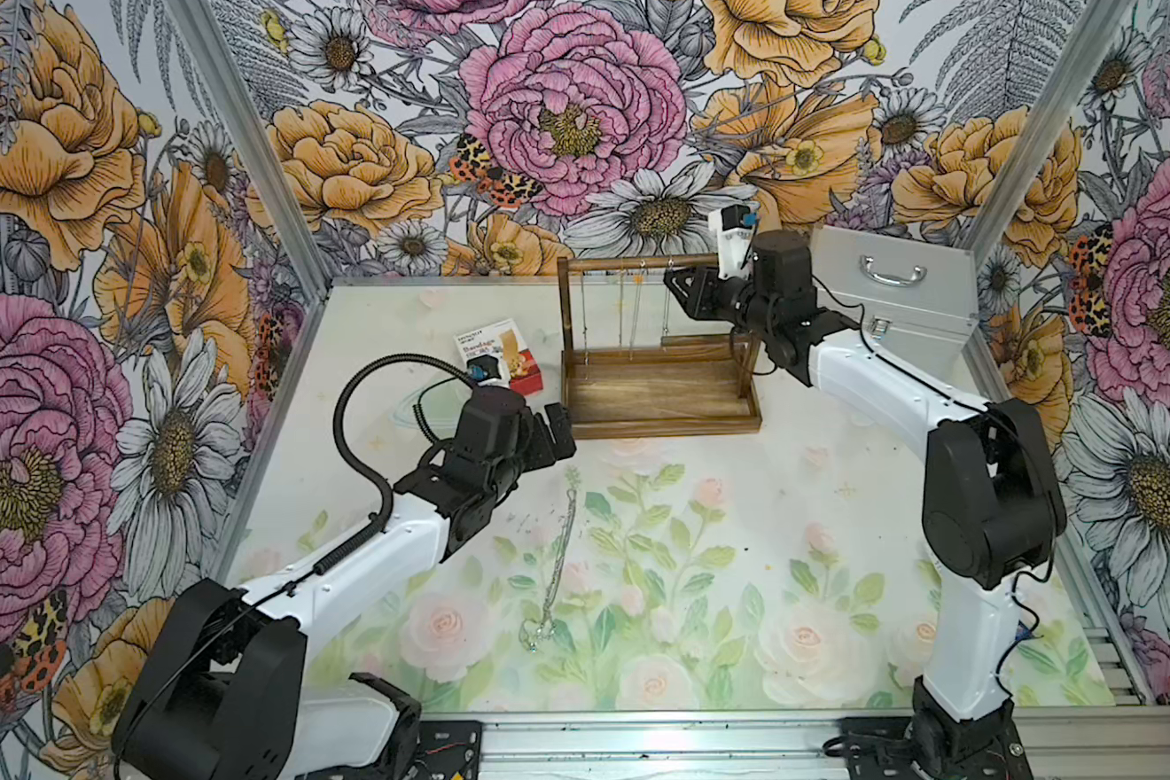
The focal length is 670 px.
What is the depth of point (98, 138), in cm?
74.0
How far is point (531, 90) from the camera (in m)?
0.991
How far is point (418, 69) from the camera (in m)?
0.971
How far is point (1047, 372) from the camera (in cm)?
104.7
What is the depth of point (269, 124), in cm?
103.2
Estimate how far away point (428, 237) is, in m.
1.209
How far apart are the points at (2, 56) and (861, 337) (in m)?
0.857
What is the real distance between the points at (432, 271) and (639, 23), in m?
0.597
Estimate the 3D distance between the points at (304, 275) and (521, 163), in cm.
46.9
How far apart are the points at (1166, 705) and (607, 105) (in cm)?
106.9
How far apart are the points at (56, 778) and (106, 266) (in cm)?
53.9
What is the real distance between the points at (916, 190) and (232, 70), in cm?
107.2
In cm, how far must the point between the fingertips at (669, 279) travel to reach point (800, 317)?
24.0
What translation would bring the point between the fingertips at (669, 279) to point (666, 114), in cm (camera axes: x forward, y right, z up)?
9.7, 0.3, 26.0
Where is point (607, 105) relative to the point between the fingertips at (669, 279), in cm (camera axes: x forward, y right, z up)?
8.0, -8.6, 26.9
